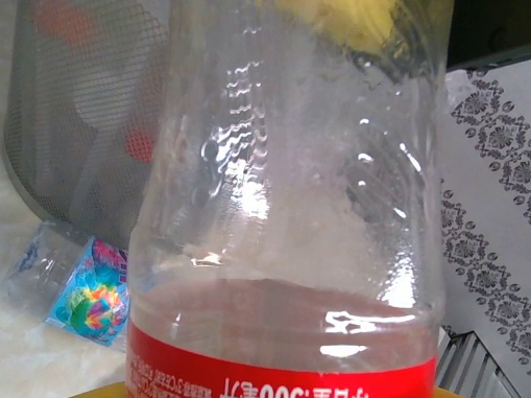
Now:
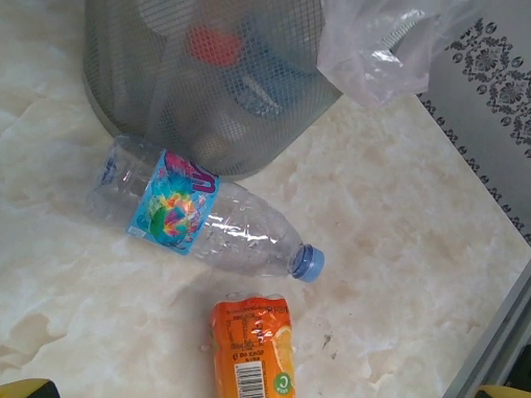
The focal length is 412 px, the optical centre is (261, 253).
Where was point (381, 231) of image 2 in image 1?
hidden
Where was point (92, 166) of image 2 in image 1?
[11, 246]
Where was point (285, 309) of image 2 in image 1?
out of view
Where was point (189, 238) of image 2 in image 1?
[112, 331]
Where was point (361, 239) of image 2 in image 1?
hidden
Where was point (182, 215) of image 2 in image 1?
[106, 308]
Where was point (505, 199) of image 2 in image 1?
hidden
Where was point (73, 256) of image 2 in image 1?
out of view
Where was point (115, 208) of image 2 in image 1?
[32, 297]
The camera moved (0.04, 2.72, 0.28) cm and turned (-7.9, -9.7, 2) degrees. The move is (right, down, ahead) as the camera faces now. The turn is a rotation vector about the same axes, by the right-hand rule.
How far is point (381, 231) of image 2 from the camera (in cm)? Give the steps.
In image 1: hidden, so can't triangulate
Depth ≈ 47.0 cm
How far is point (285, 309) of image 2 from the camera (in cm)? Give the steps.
In image 1: out of view, so can't triangulate
Depth ≈ 30.8 cm
